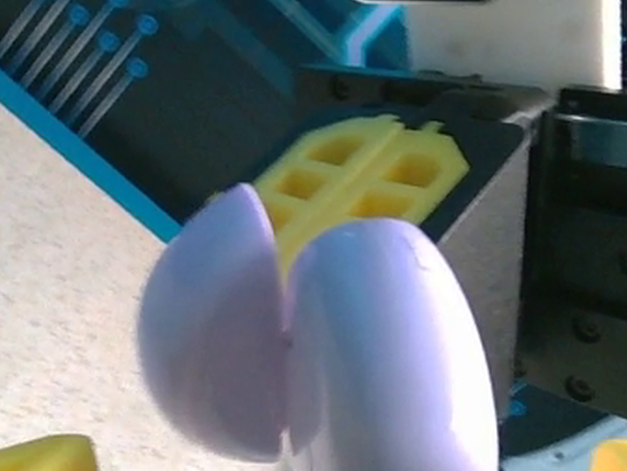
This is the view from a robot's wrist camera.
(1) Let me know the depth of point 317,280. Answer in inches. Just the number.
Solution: 3
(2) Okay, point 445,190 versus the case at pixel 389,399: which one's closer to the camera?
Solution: case at pixel 389,399
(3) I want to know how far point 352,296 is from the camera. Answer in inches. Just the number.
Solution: 3
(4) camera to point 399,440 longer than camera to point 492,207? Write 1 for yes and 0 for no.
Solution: 0
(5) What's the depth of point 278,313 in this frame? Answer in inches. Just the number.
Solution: 4
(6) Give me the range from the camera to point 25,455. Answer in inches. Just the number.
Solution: 3
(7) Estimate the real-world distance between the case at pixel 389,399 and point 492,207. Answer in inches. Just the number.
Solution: 2
